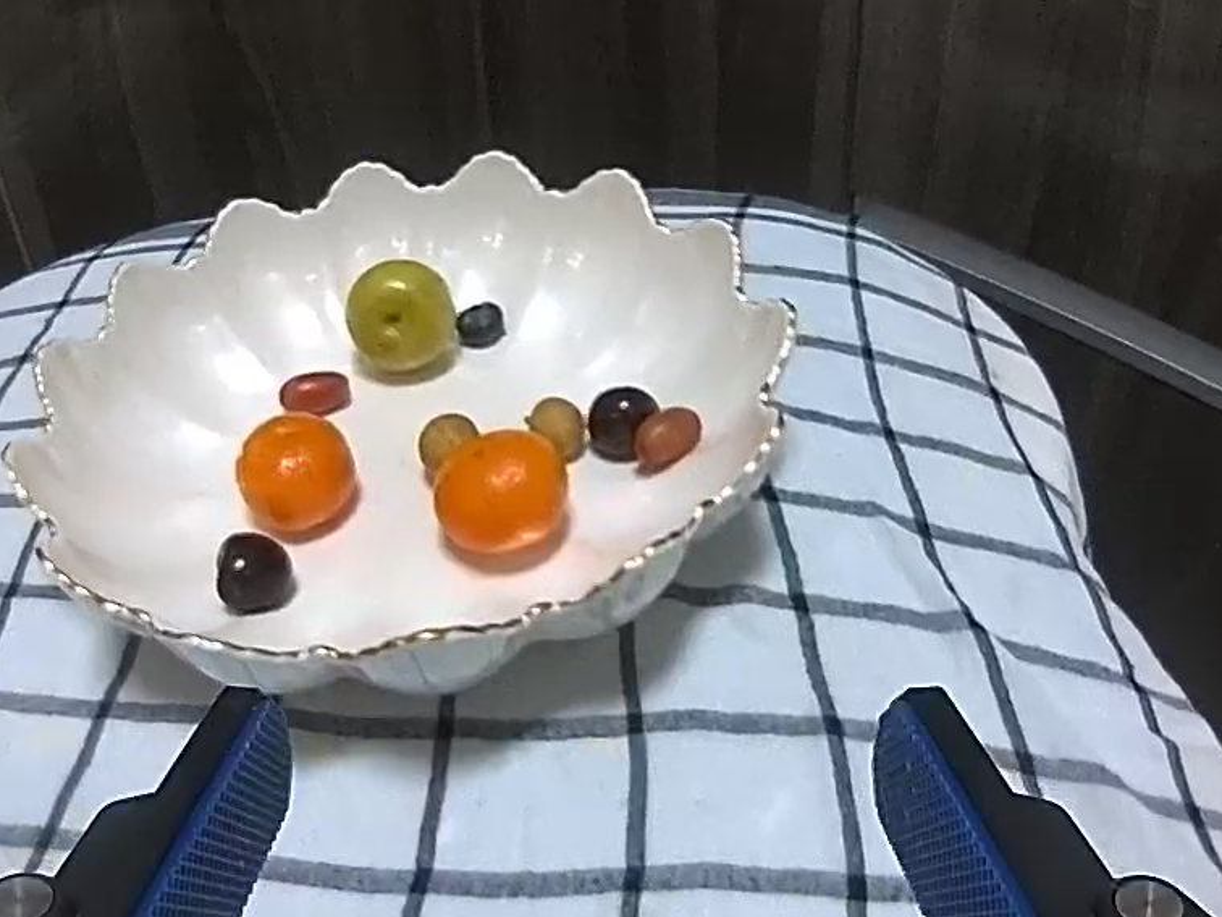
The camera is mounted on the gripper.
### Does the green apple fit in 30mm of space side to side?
no

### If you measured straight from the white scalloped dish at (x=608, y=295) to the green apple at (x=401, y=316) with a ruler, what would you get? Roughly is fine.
90mm

